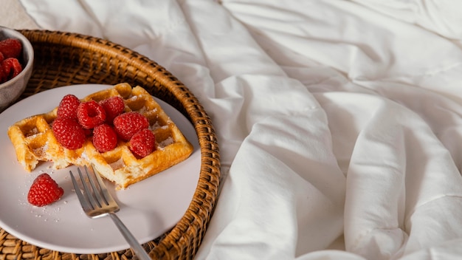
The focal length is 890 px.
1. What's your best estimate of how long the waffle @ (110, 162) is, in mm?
approx. 146 millimetres
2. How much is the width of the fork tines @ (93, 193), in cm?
approx. 2.4 centimetres
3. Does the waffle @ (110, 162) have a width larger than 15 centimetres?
no
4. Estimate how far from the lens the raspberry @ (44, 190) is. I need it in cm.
approx. 70.7 centimetres
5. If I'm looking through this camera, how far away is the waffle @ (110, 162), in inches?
approx. 29.3 inches
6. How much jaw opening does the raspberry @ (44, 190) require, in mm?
approx. 24 millimetres
